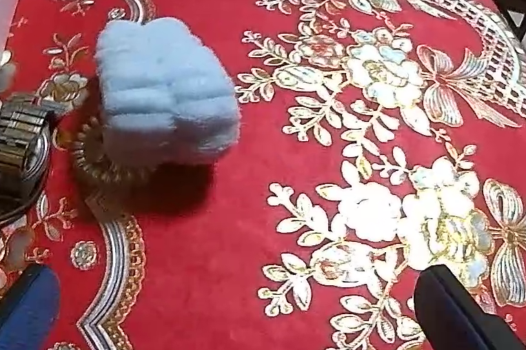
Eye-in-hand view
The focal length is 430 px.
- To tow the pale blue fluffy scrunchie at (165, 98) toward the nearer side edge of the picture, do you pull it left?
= yes
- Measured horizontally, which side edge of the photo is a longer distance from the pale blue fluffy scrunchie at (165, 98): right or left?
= right
